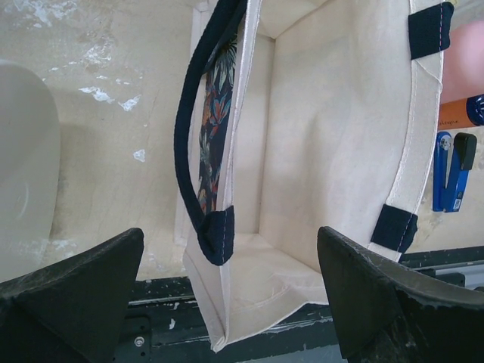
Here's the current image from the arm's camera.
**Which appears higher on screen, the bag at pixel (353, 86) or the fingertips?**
the bag at pixel (353, 86)

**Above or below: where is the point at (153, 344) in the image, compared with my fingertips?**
below

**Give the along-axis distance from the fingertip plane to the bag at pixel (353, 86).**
21.8cm

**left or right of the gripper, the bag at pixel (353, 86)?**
right

